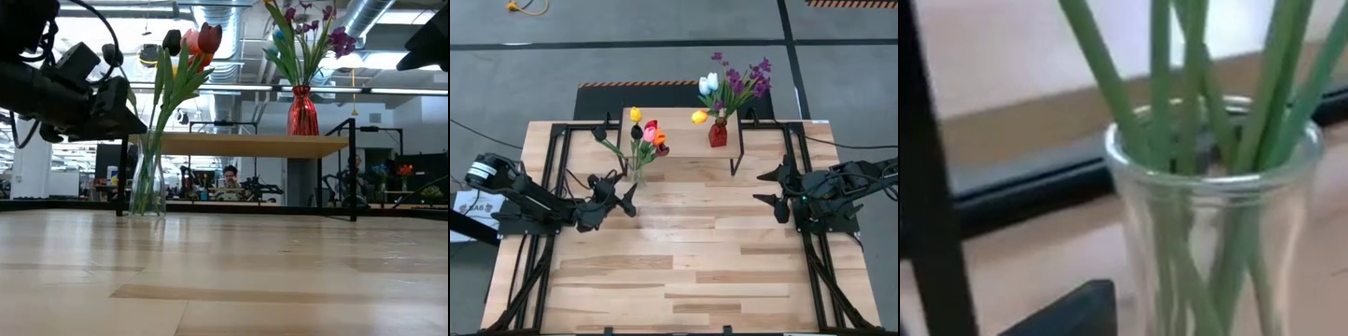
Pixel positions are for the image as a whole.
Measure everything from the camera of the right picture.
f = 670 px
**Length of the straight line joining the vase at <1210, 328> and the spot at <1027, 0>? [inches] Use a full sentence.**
In the real scene, the vase at <1210, 328> and the spot at <1027, 0> are separated by 5.7 in, point to point.

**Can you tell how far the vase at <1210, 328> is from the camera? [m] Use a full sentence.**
The range from the camera to the vase at <1210, 328> is 0.143 m.

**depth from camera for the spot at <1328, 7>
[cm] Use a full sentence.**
The distance from the camera to the spot at <1328, 7> is 21.9 cm.

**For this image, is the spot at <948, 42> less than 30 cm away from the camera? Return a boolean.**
True

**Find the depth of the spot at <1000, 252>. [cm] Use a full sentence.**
Seen from the camera, the spot at <1000, 252> lies at a depth of 37.2 cm.

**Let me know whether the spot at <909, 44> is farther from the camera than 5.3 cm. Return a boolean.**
True

